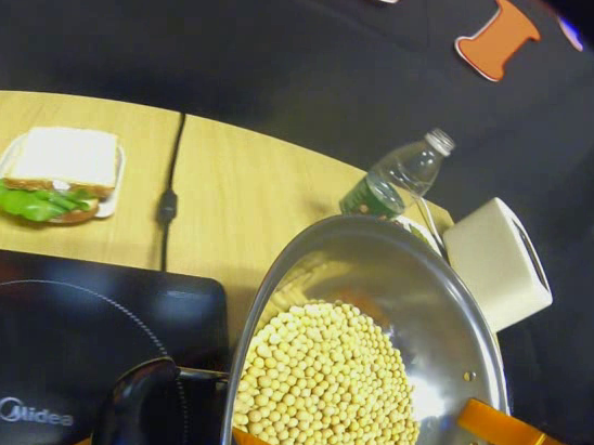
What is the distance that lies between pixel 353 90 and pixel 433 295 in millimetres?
420

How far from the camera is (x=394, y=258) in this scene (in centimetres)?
23.1

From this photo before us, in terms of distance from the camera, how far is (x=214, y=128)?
0.379 meters

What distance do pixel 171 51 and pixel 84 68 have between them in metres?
0.132

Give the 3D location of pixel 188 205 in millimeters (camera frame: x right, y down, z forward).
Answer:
(-82, -16, 257)

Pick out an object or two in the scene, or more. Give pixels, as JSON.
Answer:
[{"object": "bottle", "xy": [395, 183]}, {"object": "black cord", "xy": [168, 196]}, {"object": "white toaster", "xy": [498, 259]}, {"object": "pot", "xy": [358, 372]}, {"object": "sandwich", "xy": [52, 171]}]

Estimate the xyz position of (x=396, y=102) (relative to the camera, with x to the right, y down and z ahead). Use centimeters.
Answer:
(19.0, -23.9, 56.5)

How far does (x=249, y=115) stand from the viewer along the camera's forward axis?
0.537m

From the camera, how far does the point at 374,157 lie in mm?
648

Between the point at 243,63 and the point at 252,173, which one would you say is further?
the point at 243,63

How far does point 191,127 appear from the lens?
0.356 meters

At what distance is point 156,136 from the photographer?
0.311 metres

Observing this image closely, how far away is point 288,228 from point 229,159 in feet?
0.338

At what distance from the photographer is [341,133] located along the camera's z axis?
0.599 meters

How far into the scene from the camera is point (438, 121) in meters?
0.607

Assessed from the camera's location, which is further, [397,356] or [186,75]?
[186,75]

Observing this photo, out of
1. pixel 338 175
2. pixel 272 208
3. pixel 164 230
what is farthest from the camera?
pixel 338 175

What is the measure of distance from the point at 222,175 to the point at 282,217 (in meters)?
0.068
